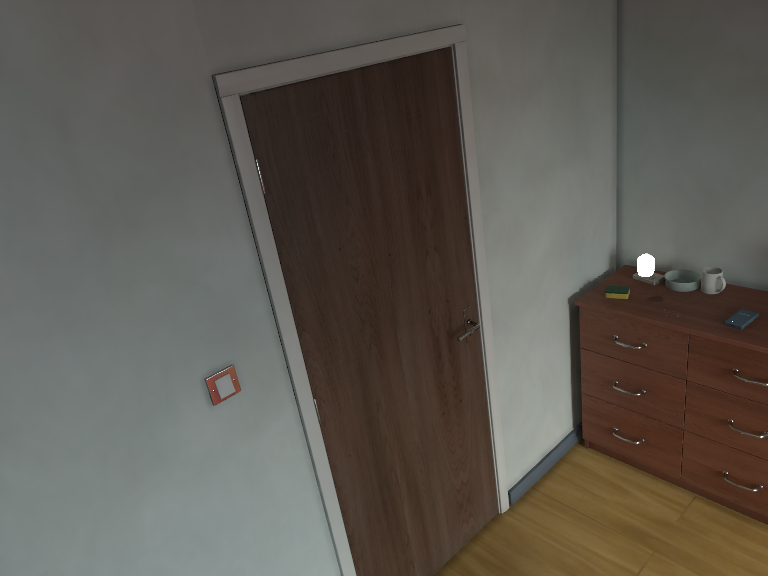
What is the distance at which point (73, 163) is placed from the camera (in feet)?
4.154

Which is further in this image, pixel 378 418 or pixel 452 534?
pixel 452 534

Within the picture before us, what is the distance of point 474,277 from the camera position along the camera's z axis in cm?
226.7

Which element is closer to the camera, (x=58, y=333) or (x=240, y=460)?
(x=58, y=333)

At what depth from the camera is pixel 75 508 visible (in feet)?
4.664

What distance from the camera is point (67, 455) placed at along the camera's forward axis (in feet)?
4.539

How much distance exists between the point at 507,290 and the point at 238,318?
3.938ft

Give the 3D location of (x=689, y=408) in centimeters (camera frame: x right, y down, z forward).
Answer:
(125.6, 49.5, 248.9)

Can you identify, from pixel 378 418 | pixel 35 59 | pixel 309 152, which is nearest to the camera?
pixel 35 59

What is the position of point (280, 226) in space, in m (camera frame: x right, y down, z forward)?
(-0.281, -0.167, 1.642)

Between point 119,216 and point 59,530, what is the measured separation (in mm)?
743

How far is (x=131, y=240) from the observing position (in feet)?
4.528

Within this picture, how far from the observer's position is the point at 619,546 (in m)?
2.488

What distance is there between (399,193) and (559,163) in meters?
0.906

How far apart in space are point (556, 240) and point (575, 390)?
844mm

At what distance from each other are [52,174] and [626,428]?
2.513 m

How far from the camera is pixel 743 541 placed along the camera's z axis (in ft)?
7.937

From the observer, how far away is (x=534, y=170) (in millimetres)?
2378

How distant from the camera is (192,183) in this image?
4.755 feet

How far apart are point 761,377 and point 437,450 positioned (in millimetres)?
1219

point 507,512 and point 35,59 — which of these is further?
point 507,512

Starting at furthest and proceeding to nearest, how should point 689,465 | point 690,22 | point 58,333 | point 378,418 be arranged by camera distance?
point 689,465 > point 690,22 > point 378,418 > point 58,333

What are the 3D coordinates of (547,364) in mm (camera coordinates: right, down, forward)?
(745, 349, 2759)
